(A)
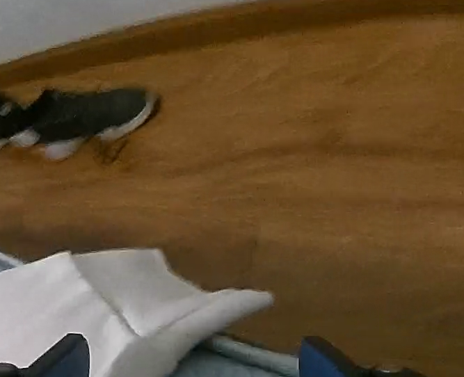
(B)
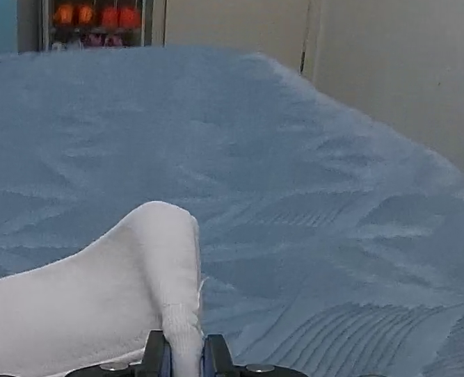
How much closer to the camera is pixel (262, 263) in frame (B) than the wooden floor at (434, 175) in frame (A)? 330 mm
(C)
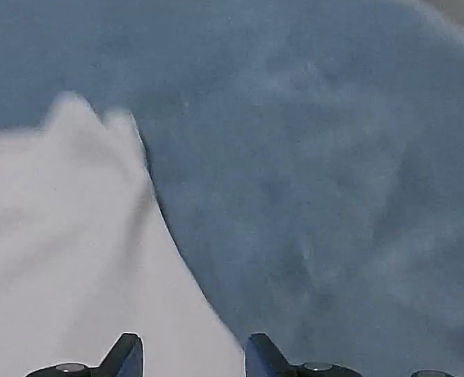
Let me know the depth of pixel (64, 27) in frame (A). 1168 mm
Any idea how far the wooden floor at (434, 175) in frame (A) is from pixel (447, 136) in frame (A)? 71 mm
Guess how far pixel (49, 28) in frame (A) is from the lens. 1177 mm
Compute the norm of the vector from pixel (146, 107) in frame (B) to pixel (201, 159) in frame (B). 225 mm
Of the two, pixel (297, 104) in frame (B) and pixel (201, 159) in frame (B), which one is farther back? pixel (297, 104) in frame (B)
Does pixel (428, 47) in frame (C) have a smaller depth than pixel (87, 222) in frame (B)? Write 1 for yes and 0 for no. 1
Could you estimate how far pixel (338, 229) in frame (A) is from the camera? 790 mm
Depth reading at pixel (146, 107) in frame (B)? 816 mm
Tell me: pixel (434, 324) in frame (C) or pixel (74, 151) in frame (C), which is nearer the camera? pixel (434, 324) in frame (C)
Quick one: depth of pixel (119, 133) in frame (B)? 711 mm
